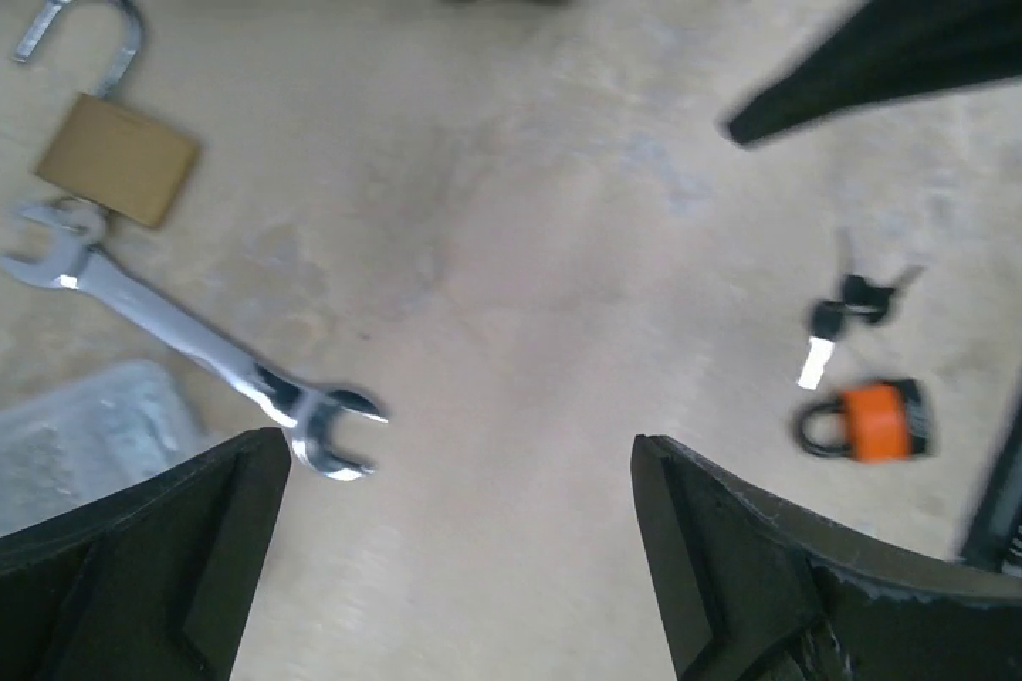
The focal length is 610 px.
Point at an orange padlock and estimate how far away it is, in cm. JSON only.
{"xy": [879, 407], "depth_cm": 34.5}
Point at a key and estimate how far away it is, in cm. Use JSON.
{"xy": [828, 312], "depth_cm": 36.7}
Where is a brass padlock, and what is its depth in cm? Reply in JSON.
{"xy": [118, 159], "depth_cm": 31.7}
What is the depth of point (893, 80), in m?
0.134
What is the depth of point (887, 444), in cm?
34.5
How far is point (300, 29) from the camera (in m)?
0.347
